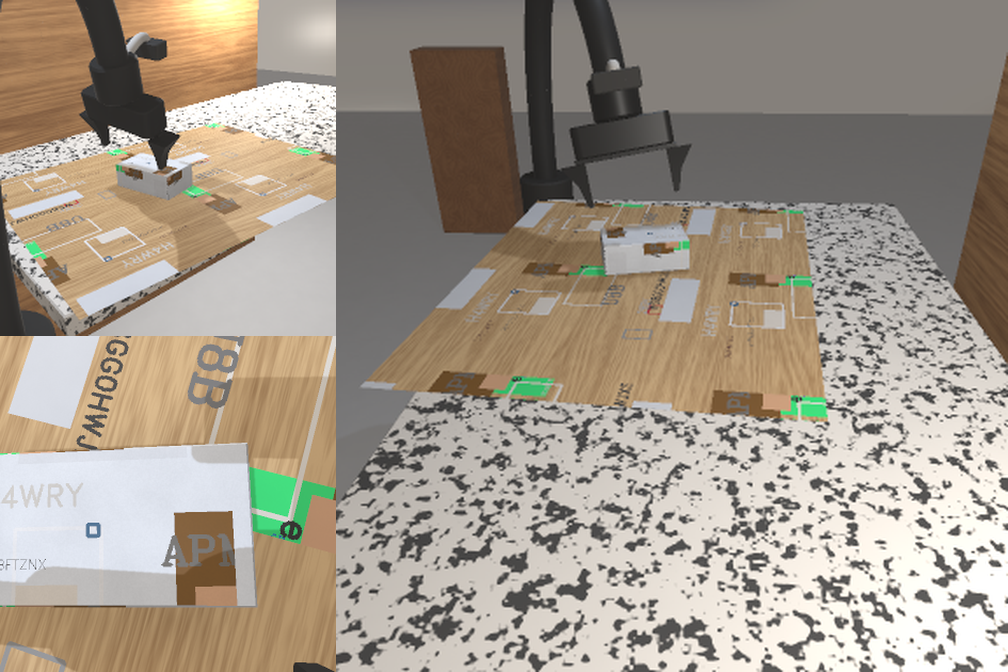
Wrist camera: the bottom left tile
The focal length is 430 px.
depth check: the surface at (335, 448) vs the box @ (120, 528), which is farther The surface at (335, 448) is the farther one.
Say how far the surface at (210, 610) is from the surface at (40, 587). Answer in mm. The distance is about 81 mm.
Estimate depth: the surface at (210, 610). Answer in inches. It's roughly 8.1 in from the lens.
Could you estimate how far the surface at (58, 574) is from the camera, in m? That's 0.169 m.
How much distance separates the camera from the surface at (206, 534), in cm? It's roughly 17.1 cm from the lens.
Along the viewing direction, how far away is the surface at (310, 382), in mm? About 221 mm from the camera.
